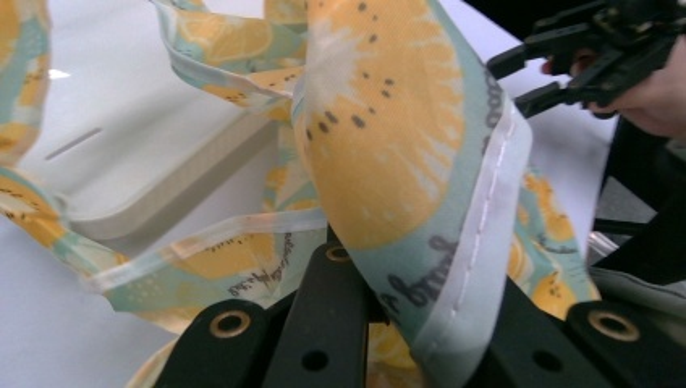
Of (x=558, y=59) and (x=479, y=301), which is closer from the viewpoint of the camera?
(x=479, y=301)

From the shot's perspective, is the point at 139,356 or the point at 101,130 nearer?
the point at 139,356

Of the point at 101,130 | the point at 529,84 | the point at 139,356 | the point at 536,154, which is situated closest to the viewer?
the point at 139,356

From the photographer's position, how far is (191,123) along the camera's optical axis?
0.254 meters

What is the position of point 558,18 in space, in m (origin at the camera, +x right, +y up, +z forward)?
(0.196, 0.160, 0.317)

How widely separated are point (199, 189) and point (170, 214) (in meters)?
0.024

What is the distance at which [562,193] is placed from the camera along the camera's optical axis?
13.88 inches

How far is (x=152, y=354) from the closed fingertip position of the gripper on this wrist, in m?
0.150

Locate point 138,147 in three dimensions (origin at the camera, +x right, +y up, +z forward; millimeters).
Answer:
(-135, 31, 231)

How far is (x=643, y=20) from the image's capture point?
0.266m

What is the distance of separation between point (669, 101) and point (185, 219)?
40.1cm

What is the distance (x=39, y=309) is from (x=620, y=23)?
44.2 centimetres

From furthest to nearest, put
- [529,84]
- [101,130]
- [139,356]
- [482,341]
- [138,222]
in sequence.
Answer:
[529,84] > [101,130] > [138,222] > [139,356] > [482,341]

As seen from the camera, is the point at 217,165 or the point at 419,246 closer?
the point at 419,246

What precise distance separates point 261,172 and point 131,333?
125 millimetres

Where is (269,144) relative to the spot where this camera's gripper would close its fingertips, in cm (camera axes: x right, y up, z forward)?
(-6.6, 4.0, 15.6)

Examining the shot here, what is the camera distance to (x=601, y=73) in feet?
0.899

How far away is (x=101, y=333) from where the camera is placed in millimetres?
177

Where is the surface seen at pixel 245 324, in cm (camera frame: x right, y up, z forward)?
(-1.8, -2.4, 6.4)

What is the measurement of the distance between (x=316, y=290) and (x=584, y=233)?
1.163 ft

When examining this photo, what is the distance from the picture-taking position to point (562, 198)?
349 mm

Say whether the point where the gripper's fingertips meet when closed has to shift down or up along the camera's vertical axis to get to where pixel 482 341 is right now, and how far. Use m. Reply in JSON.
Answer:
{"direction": "down", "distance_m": 0.022}

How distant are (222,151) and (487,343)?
0.701 feet

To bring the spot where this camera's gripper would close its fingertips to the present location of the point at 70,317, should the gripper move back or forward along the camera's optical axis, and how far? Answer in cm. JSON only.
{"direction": "forward", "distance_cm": 6.5}

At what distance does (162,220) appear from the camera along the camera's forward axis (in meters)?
0.214

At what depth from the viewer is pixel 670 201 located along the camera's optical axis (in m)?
0.422

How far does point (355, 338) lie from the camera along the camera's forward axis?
5.8 centimetres
